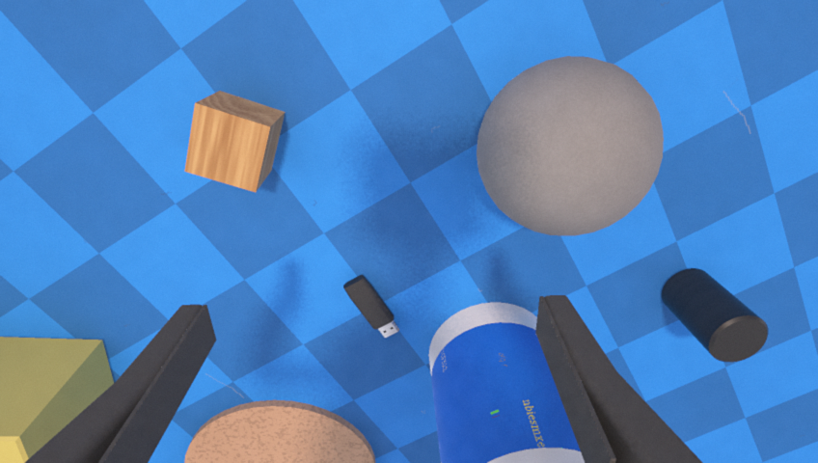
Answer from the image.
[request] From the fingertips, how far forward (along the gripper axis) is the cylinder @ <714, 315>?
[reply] 2.4 in
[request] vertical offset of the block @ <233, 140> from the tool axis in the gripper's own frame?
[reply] up: 0.9 in
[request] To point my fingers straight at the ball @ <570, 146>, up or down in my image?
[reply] up
